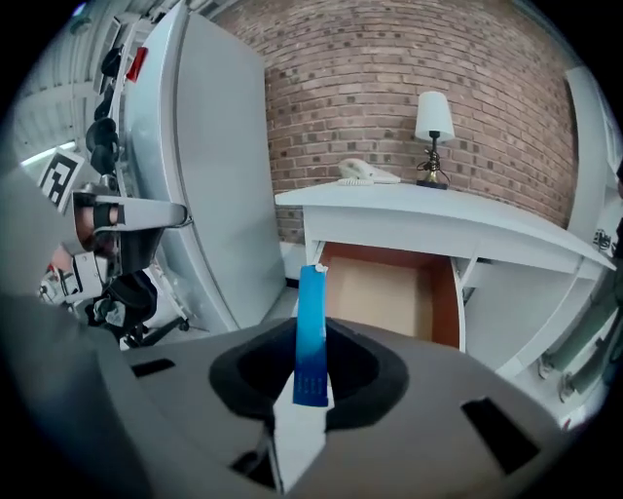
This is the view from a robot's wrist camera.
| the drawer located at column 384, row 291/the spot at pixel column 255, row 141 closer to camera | The drawer located at column 384, row 291. |
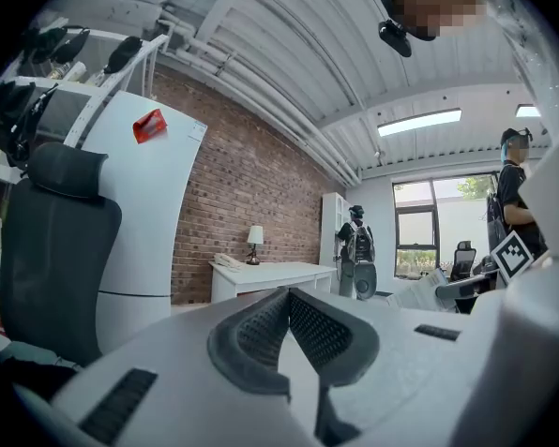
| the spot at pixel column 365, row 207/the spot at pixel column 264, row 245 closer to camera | The spot at pixel column 264, row 245. |
